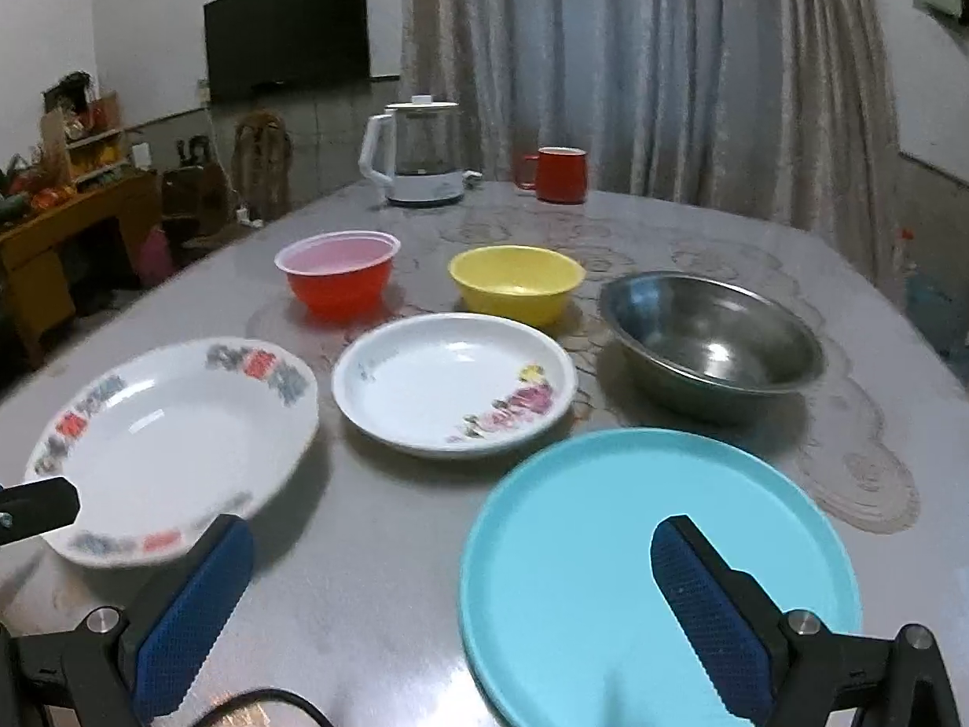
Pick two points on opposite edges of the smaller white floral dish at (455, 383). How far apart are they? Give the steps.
True size ≈ 14.9 cm
Edges: (333, 392), (576, 378)
Size in pixels = sqrt((576 - 333)^2 + (392 - 378)^2) = 243 px
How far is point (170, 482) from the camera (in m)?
0.25
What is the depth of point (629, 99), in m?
1.56
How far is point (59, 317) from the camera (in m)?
2.02
